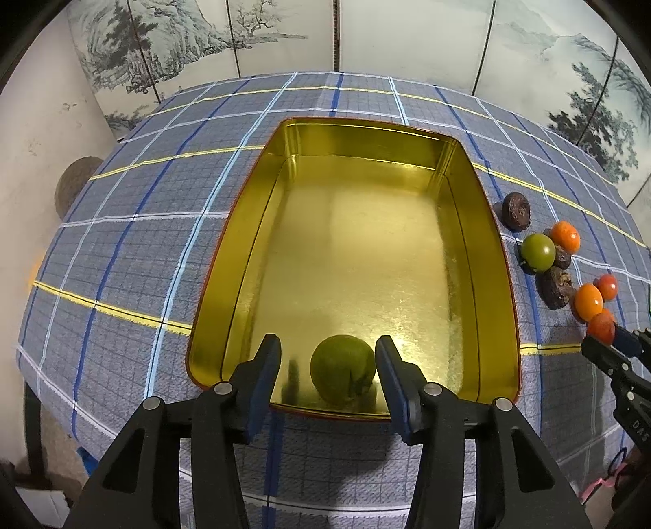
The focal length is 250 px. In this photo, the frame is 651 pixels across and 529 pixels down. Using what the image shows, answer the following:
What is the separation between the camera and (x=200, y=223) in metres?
0.209

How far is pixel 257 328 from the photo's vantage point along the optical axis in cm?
16.1

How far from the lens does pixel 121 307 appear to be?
0.556 feet

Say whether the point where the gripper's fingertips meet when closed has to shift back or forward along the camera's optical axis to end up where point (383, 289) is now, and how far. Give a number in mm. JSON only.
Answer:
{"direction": "forward", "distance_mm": 44}

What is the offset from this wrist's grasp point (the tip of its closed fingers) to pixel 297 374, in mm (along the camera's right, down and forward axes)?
(-18, 28, 17)

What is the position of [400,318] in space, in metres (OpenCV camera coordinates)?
(0.051, 0.029, 0.164)

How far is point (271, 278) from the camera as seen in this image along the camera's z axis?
0.179m

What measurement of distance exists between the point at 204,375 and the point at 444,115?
459mm

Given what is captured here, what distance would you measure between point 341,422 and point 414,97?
0.491 metres

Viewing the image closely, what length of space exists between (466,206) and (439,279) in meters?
0.072

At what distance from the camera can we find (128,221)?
0.716ft

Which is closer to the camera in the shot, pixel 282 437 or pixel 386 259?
pixel 282 437

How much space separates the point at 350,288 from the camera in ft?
0.574

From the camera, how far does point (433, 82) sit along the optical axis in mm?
618

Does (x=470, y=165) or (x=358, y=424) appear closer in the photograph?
(x=358, y=424)

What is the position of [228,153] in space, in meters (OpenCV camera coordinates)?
(-0.119, -0.148, 0.262)

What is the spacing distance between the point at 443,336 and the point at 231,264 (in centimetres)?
15.1

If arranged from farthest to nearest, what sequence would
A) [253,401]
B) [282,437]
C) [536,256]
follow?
[536,256] > [282,437] > [253,401]

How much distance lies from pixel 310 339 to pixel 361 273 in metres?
0.060

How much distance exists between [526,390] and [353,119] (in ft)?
0.910

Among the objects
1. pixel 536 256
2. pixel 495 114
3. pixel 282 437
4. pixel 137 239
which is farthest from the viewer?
pixel 495 114

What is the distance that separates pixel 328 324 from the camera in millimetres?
163

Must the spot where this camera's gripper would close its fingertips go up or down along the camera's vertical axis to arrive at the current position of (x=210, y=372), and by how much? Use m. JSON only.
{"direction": "down", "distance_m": 0.022}

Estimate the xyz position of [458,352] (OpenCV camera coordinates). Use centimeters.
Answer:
(9.2, 5.4, 15.0)

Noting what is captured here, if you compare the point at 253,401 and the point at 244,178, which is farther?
the point at 244,178

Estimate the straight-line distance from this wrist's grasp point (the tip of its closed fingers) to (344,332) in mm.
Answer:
32

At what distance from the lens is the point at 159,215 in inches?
8.60
